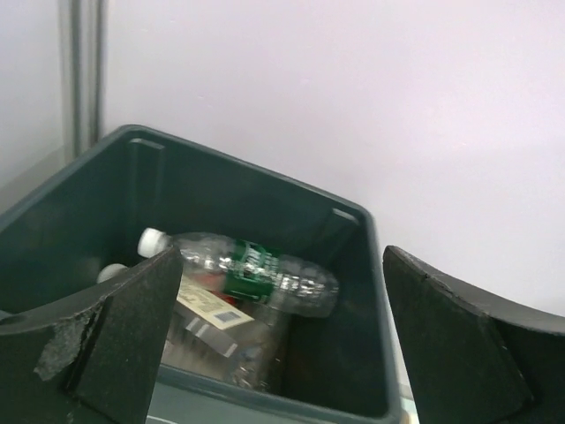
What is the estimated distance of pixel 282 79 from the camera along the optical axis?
14.40 inches

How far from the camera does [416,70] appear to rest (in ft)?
1.13

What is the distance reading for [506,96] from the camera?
1.151 feet

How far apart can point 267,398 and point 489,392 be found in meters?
0.18

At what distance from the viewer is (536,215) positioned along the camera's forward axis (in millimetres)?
429

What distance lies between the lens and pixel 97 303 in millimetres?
87

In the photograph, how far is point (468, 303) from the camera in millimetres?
85

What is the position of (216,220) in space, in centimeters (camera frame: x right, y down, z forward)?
(-9.2, 0.8, 46.0)

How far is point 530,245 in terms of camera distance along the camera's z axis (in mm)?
456

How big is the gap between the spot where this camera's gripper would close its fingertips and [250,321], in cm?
22.3

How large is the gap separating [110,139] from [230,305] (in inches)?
8.68

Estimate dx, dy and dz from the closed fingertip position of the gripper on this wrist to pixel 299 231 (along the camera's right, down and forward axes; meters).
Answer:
(0.020, 0.005, 0.306)

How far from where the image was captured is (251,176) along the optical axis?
0.42 m

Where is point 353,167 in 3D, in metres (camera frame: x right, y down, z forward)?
(0.082, -0.057, 0.417)

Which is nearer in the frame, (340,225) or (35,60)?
(35,60)

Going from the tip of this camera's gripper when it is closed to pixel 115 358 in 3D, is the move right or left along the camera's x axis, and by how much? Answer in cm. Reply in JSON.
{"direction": "left", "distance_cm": 4.5}

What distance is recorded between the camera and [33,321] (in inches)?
2.89

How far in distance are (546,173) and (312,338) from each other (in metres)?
0.34

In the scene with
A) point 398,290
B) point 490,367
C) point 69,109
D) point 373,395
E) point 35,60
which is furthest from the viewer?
point 69,109

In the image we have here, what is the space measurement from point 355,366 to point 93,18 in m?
0.41

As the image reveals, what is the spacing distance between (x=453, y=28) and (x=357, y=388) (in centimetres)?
33.7

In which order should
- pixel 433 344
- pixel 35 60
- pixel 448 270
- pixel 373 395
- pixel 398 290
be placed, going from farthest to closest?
1. pixel 448 270
2. pixel 35 60
3. pixel 373 395
4. pixel 398 290
5. pixel 433 344

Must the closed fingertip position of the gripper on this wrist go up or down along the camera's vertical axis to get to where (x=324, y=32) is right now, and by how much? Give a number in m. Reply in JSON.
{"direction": "up", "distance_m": 0.196}

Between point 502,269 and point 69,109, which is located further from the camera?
point 502,269

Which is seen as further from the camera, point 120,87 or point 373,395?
point 120,87

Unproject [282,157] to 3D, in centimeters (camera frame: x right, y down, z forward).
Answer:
(-0.3, -6.9, 41.9)

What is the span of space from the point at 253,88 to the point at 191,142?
99mm
